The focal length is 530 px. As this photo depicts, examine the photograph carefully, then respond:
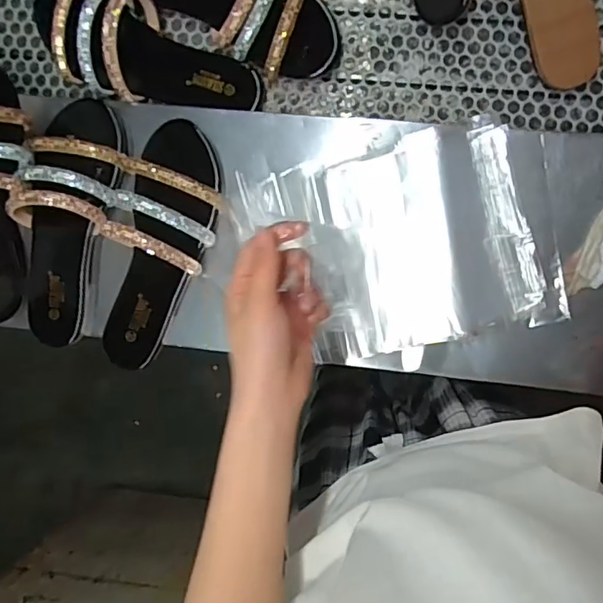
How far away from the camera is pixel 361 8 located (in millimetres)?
534

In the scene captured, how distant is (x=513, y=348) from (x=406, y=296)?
11.4 cm

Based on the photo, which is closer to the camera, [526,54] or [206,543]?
[206,543]

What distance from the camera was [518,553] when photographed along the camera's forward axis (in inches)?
10.44

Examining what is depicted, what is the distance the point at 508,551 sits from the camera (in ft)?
0.88

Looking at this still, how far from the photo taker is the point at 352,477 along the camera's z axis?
1.586 feet

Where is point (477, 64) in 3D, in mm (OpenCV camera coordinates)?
(175, -235, 520)

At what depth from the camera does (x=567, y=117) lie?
50.9 centimetres

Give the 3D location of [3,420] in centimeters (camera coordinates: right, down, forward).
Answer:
(-76.9, 30.8, 142.9)

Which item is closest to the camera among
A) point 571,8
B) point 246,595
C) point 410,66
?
point 246,595

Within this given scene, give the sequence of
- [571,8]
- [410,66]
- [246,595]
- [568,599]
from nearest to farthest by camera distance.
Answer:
[568,599], [246,595], [571,8], [410,66]

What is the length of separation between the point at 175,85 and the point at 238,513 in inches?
16.46

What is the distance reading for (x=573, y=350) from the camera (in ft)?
1.64

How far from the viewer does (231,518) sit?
0.34 m

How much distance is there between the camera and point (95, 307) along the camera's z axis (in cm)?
58.3

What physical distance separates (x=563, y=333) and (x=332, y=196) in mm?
259

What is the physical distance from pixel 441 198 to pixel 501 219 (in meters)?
0.06

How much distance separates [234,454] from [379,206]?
0.28 meters

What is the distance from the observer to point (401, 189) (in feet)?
1.66

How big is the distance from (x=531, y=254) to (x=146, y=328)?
38.5 cm

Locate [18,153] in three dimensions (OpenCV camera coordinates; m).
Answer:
(-0.260, -0.137, 0.510)

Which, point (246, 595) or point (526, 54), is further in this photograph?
point (526, 54)

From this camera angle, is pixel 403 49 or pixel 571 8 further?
pixel 403 49
